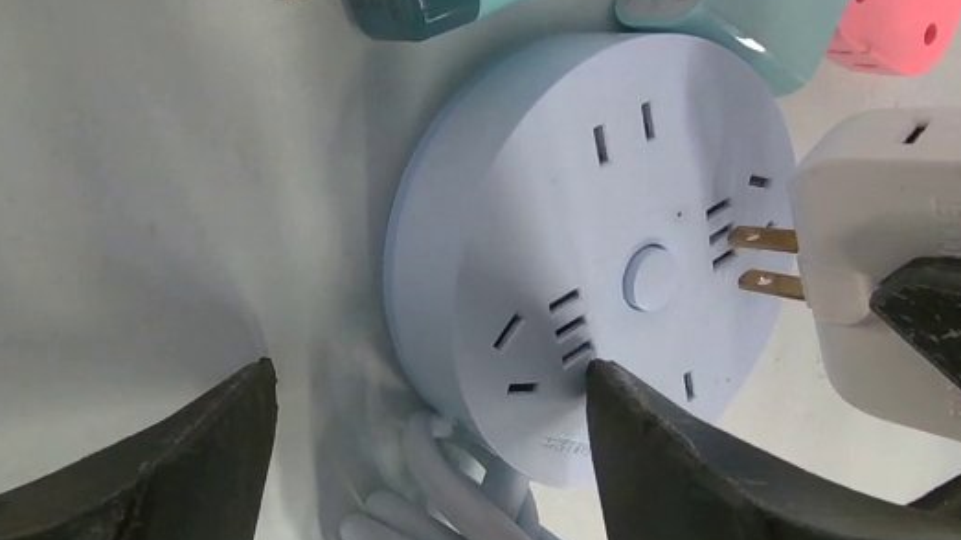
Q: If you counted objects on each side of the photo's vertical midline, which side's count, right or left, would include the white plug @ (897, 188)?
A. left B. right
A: B
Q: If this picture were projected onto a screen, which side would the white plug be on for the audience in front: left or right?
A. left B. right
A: B
